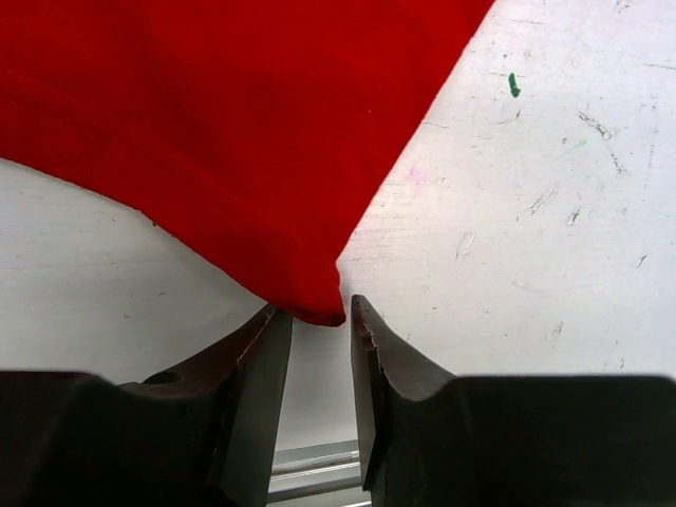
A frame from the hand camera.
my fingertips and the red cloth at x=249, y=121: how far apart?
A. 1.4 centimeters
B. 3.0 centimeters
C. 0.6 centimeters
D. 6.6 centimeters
D. 6.6 centimeters
